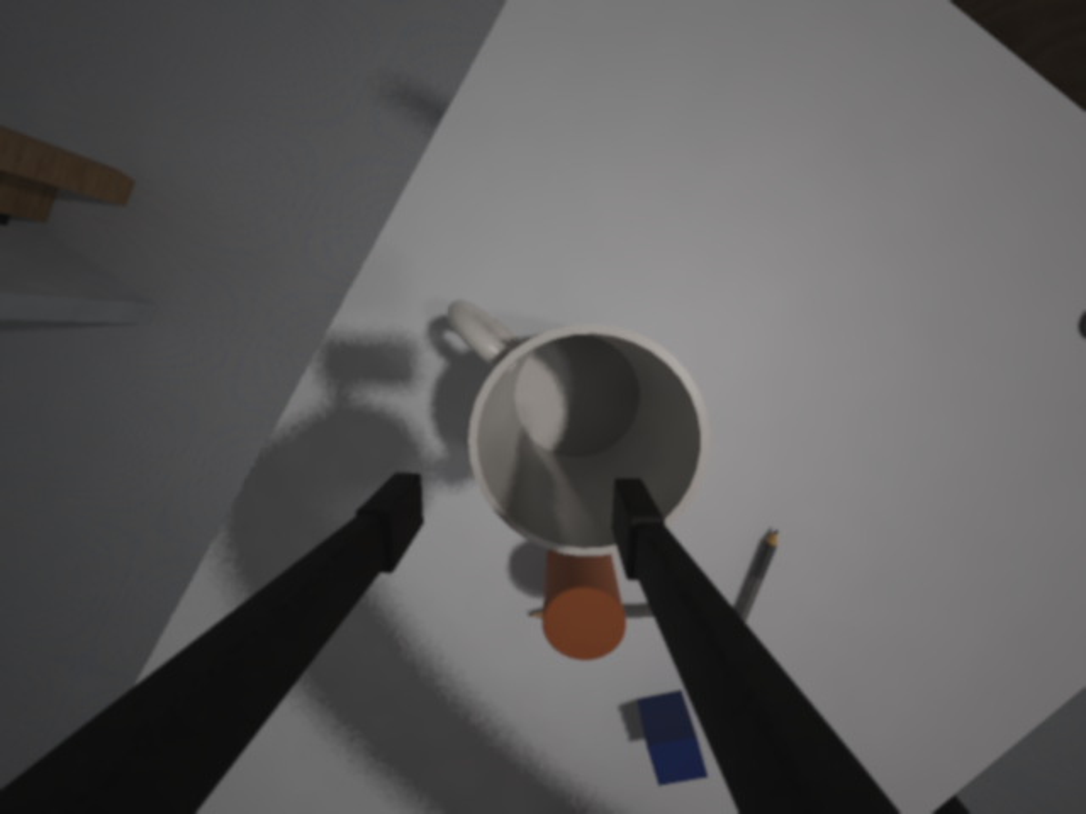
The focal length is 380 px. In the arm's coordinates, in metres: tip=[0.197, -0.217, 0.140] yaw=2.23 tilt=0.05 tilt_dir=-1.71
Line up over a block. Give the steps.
Block: at (671, 738)
Going straight down, the gripper lands at: (538, 425)
Offset right in the image: about 0.091 m
Offset up in the image: about -0.199 m
Image right, in the arm's axes = (cos(yaw), sin(yaw)) = (cos(2.23), sin(2.23)) = (-0.612, 0.790)
Image up, in the arm's axes = (-sin(yaw), cos(yaw)) = (-0.790, -0.612)
Move = offset right * image right + offset up * image up = 0.091 * (-0.612, 0.790) + (-0.199) * (-0.790, -0.612) = (0.102, 0.194) m
Goal = tip + move = (0.197, -0.217) + (0.102, 0.194) = (0.299, -0.023) m
Distance to move = sqrt(0.102^2 + 0.194^2) = 0.219 m
Lined up to begin with (within 0.02 m)? 0.219 >= 0.02, so no
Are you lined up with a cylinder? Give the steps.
Cylinder: at (582, 606)
Going straight down, the gripper lands at: (538, 425)
Offset right in the image: about 0.028 m
Offset up in the image: about -0.081 m
Image right, in the arm's axes = (cos(yaw), sin(yaw)) = (cos(2.23), sin(2.23)) = (-0.612, 0.790)
Image up, in the arm's axes = (-sin(yaw), cos(yaw)) = (-0.790, -0.612)
Move = offset right * image right + offset up * image up = 0.028 * (-0.612, 0.790) + (-0.081) * (-0.790, -0.612) = (0.047, 0.072) m
Goal = tip + move = (0.197, -0.217) + (0.047, 0.072) = (0.244, -0.145) m
Distance to move = sqrt(0.047^2 + 0.072^2) = 0.086 m
Lined up (within 0.02 m)? 0.086 >= 0.02, so no
